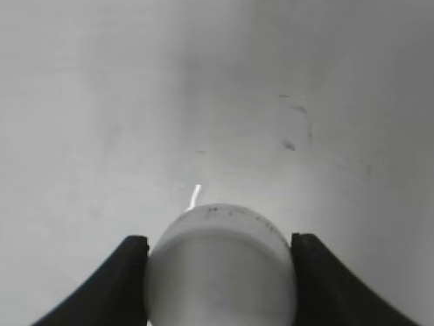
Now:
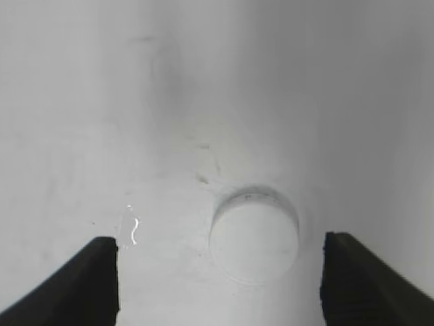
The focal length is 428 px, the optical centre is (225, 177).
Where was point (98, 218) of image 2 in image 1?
[167, 184]
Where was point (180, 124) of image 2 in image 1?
[280, 89]
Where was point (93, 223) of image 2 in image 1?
[160, 188]
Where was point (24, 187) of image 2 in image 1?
[86, 139]
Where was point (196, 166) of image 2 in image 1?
[290, 139]
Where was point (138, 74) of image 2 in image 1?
[241, 24]
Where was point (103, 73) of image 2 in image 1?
[199, 17]
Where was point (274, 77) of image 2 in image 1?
[403, 45]
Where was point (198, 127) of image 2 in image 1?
[301, 94]
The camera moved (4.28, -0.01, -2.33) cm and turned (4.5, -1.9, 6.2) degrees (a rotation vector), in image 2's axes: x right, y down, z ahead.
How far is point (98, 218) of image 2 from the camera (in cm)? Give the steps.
Same point in image 1: (167, 184)
Lens distortion: small
Without the rotation = (167, 184) rotated by (-4.5, 1.9, -6.2) degrees = (184, 223)
Disparity in x = 184 - 98 = 86 px
Pixels from centre = 184 - 225 = -41 px
Depth = (focal length * move right - pixels from centre * move ahead) / disparity = (428 * 4.28 - (-41) * (-2.33)) / 86 = (1831.84 - 95.53) / 86 = 1736.31 / 86 = 20.2 cm
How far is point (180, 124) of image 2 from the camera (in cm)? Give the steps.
Same point in image 1: (280, 89)
Lens distortion: small
Without the rotation = (280, 89) rotated by (-4.5, 1.9, -6.2) degrees = (286, 117)
Disparity in x = 286 - 180 = 106 px
Pixels from centre = 286 - 225 = 61 px
Depth = (focal length * move right - pixels from centre * move ahead) / disparity = (428 * 4.28 - 61 * (-2.33)) / 106 = (1831.84 - (-142.13)) / 106 = 1973.97 / 106 = 18.6 cm
